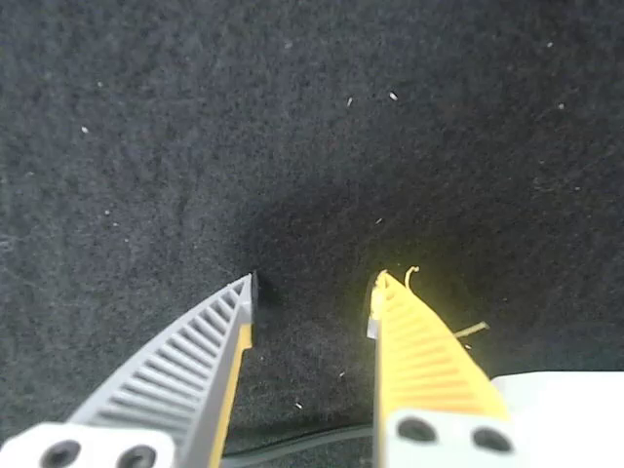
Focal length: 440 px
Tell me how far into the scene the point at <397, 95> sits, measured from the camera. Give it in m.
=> Approximately 0.107 m.
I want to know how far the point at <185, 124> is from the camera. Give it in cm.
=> 10.8 cm.
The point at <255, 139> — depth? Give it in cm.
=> 10.9 cm or so.
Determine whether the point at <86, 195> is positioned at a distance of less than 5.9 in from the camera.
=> Yep.
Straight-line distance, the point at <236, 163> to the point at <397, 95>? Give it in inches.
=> I get 1.7 in.
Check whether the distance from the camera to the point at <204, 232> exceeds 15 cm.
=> Nope.
